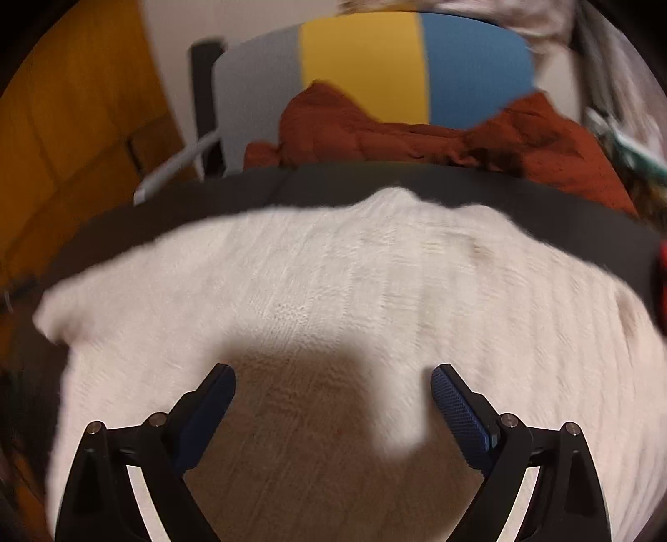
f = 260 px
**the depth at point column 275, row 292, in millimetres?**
162 mm.

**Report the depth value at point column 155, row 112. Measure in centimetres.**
85.6 cm.

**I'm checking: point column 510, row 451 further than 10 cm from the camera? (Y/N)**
N.

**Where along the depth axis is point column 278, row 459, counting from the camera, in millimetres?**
97 mm.

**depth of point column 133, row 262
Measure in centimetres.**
22.1 cm.

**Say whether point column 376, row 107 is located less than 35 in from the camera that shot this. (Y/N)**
Y.

